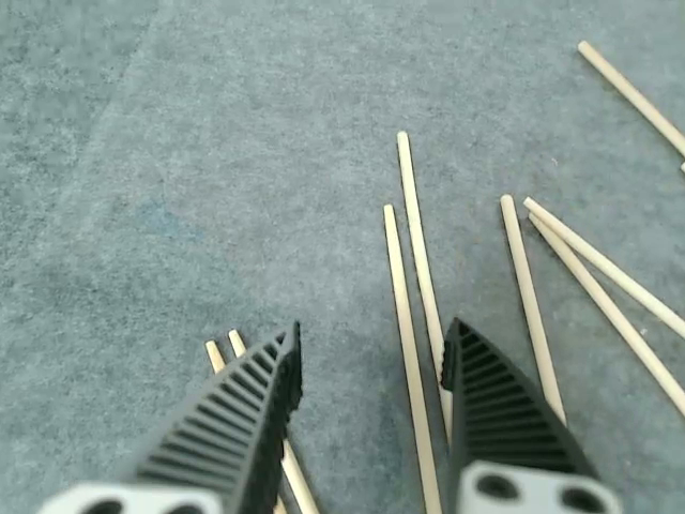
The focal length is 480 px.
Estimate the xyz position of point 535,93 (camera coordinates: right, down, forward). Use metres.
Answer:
(0.106, -0.089, 0.264)

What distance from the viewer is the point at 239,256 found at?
0.225m

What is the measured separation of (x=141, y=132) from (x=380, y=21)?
0.485 ft

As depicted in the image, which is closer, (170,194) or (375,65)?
(170,194)

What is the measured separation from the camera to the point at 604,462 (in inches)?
7.65

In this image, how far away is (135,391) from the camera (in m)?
0.201

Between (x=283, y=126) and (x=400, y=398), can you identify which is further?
(x=283, y=126)

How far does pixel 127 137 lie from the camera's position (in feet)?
0.814

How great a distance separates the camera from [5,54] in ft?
0.880

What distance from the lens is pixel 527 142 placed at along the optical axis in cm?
25.1

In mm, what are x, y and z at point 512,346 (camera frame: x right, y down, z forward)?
(75, 39, 211)

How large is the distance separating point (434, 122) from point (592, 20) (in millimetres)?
123

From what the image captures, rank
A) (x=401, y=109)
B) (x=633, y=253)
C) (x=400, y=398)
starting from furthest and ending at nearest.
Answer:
(x=401, y=109) > (x=633, y=253) > (x=400, y=398)

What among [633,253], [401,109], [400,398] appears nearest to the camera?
[400,398]

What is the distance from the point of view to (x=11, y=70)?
26.4cm

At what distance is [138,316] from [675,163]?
10.76 inches

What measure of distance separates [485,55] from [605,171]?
0.092 meters

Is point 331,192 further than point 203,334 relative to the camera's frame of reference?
Yes

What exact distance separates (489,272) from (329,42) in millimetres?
157

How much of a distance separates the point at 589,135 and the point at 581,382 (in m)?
0.129

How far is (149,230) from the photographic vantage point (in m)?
0.229

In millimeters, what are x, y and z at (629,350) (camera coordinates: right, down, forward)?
(126, 40, 211)

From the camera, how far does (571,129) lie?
255mm
